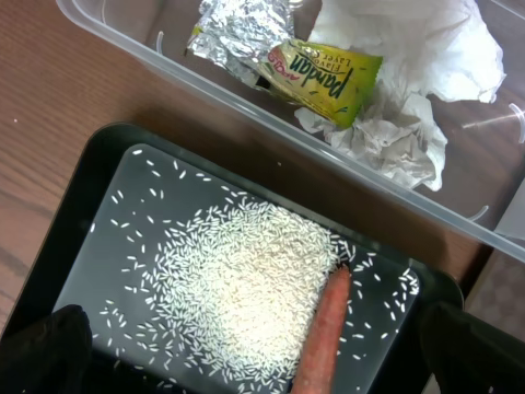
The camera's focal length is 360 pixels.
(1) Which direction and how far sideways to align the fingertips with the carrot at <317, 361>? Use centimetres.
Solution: 4.6 centimetres right
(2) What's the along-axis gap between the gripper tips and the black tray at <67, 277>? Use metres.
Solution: around 0.139 metres
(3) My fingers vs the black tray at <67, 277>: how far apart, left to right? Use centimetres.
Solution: 13.8 centimetres left
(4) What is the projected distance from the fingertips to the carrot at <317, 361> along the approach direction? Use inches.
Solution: around 4.1 inches
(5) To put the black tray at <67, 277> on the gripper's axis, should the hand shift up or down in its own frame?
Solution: down
